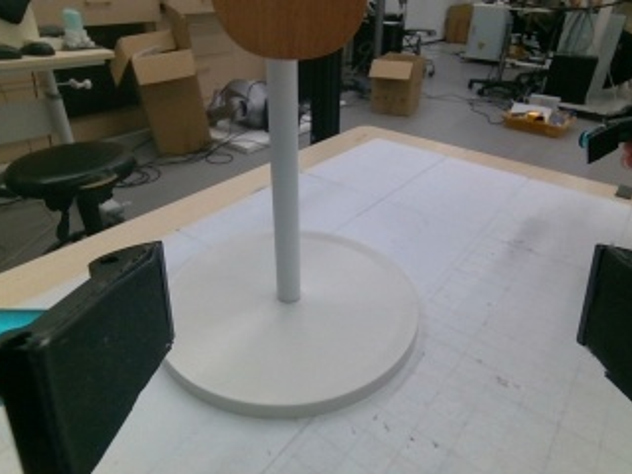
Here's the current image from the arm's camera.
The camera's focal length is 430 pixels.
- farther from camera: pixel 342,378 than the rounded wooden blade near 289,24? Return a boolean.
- True
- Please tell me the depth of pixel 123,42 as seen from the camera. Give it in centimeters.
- 230.3 cm
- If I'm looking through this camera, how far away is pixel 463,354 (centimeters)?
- 31.3 cm
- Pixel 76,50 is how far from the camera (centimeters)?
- 144.0 cm
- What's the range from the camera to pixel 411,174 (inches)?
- 23.4 in
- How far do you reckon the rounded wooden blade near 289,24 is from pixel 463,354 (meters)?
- 0.249 m
